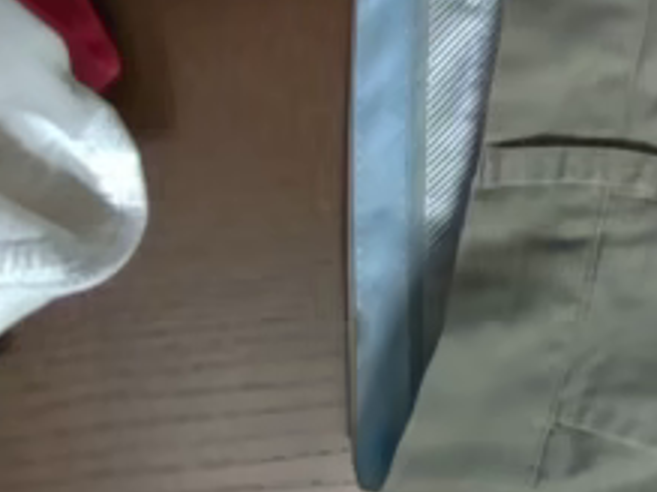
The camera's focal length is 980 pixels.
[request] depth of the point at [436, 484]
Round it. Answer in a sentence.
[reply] Seen from the camera, the point at [436, 484] lies at a depth of 28 centimetres.
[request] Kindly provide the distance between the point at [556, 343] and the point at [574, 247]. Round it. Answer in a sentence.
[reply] The segment joining the point at [556, 343] and the point at [574, 247] has a length of 3 centimetres.
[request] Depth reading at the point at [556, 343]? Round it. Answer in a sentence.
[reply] Relative to the camera, the point at [556, 343] sits at a depth of 27 centimetres.
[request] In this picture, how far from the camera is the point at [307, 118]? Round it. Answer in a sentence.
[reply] The scene depth at the point at [307, 118] is 26 centimetres.
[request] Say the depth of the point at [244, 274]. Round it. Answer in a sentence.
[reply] The estimated depth of the point at [244, 274] from the camera is 27 centimetres.
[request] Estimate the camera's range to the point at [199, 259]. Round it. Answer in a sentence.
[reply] The camera is separated from the point at [199, 259] by 27 centimetres.
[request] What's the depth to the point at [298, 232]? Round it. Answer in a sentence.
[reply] The point at [298, 232] appears at a camera distance of 26 centimetres.
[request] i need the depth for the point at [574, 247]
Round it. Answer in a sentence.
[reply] The camera's distance to the point at [574, 247] comes out to 27 centimetres.
